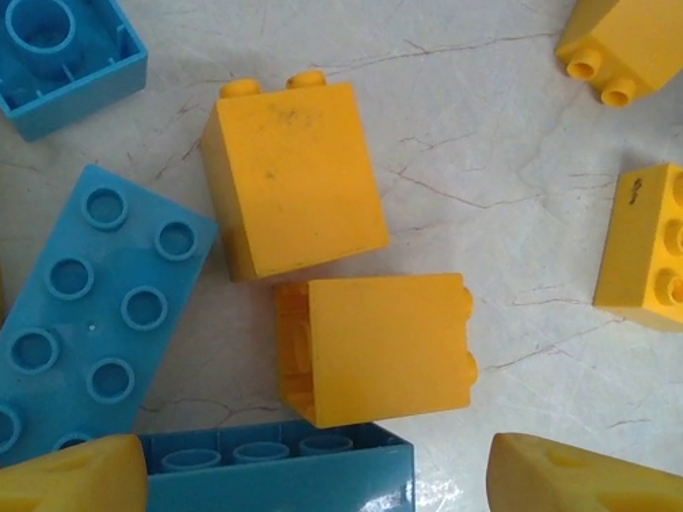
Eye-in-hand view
1. In the camera image, which side of the hand is the yellow block brick at pixel x=655, y=10 on: right or left?
A. left
B. right
B. right
2. I need the yellow block brick at pixel x=655, y=10 at the yellow lego at pixel x=287, y=162. Do I move it left or right in the picture?
A. left
B. right
A. left
3. The orange-yellow brick at pixel x=667, y=257 stays still: does the gripper need to go right to line up with it?
A. No
B. Yes
B. Yes
4. which way does the yellow block brick at pixel x=655, y=10 move in the image to get to the orange-yellow brick at pixel x=667, y=257, up or down?
A. down
B. up
A. down
5. Toward the orange-yellow brick at pixel x=667, y=257 in the image: is the yellow lego at pixel x=287, y=162 moved up or down?
A. up
B. down
B. down
